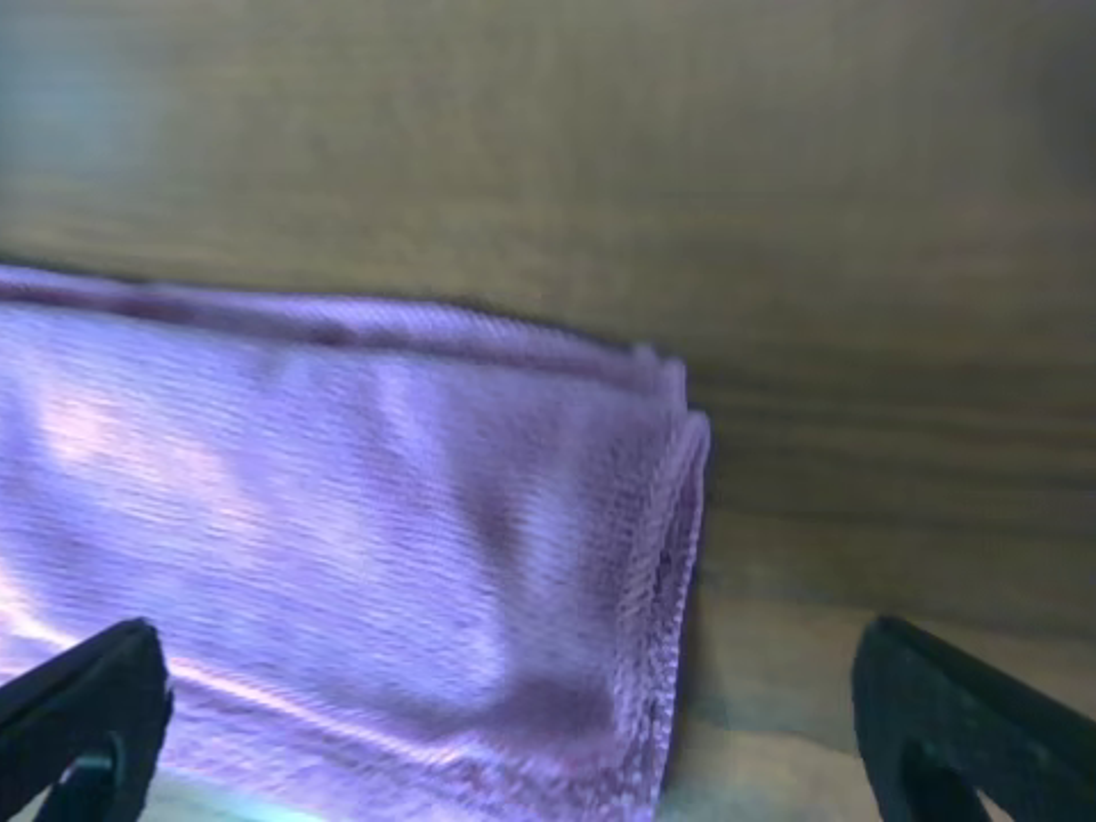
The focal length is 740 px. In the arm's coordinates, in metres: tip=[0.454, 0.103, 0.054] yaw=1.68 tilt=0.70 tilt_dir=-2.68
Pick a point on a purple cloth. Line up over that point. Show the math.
Purple cloth: pixel (371, 487)
Where the gripper would land: (574, 644)
Error right in the picture ≈ -0.041 m
Error up in the picture ≈ 0.031 m
Picture right, in the arm's axes = (cos(yaw), sin(yaw)) = (cos(1.68), sin(1.68)) = (-0.109, 0.994)
Picture up, in the arm's axes = (-sin(yaw), cos(yaw)) = (-0.994, -0.109)
Move = error right × picture right + error up × picture up = -0.041 × (-0.109, 0.994) + 0.031 × (-0.994, -0.109) = (-0.026, -0.044) m
Target = tip + move = (0.454, 0.103) + (-0.026, -0.044) = (0.428, 0.059) m
Length of the move = √((-0.026)² + (-0.044)²) = 0.051 m
Lined up before the move (within 0.02 m)? 0.051 ≥ 0.02, so no
